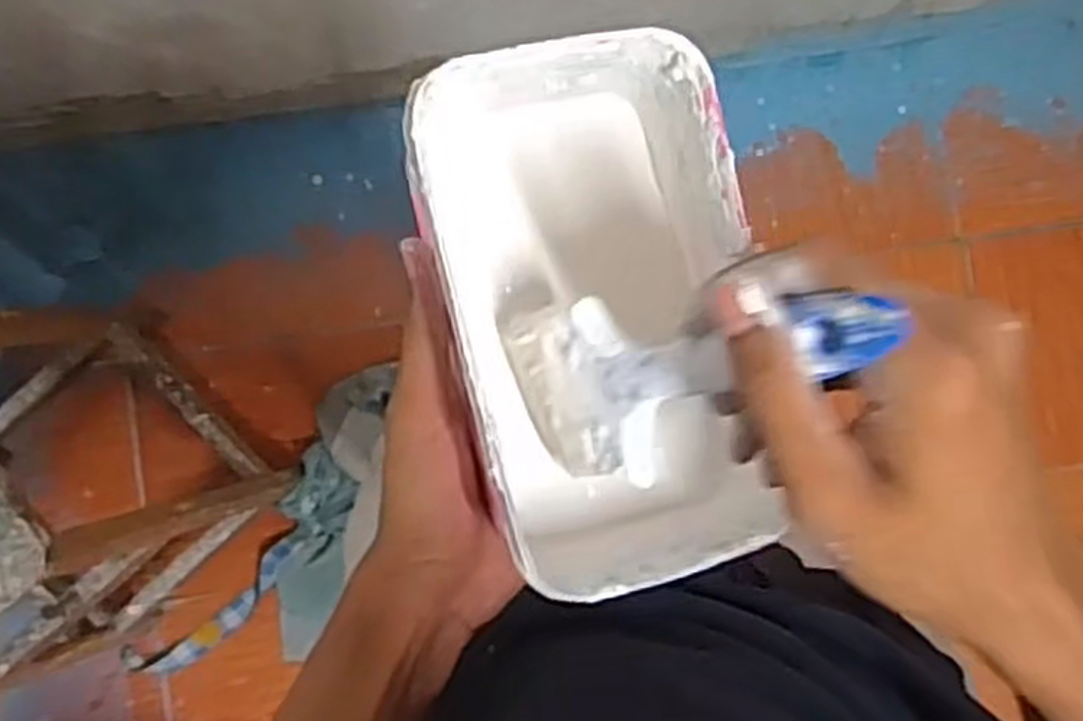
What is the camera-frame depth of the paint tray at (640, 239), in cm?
39.9
